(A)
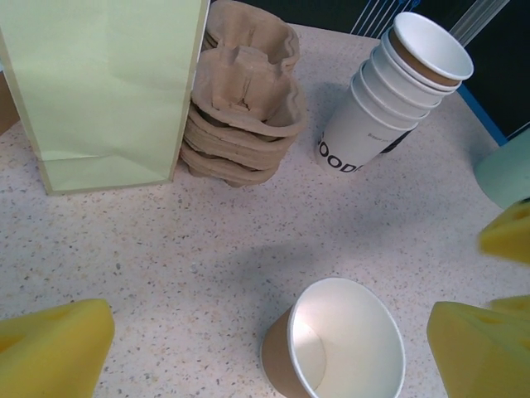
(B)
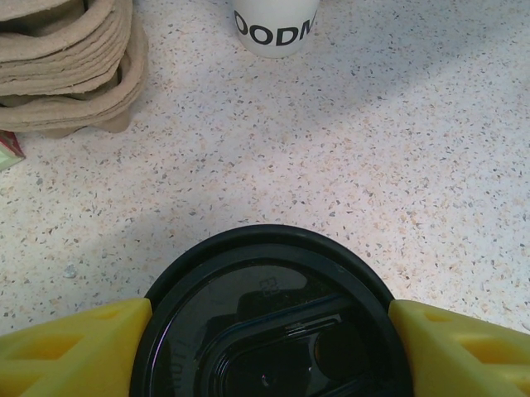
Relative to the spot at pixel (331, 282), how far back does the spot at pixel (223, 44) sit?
About 0.188 meters.

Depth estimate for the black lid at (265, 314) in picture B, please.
About 0.088 meters.

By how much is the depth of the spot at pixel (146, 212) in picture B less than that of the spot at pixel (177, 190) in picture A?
0.114 meters.

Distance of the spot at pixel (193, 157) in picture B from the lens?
About 0.232 meters.

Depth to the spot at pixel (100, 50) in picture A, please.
About 0.187 meters.

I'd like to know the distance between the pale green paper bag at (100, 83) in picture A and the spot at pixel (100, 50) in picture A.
About 0.023 meters.

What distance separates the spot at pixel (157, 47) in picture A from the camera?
About 0.197 meters.

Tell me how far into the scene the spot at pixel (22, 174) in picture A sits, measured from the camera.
About 0.282 meters.

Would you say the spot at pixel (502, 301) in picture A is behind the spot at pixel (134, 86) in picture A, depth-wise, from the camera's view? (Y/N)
N.

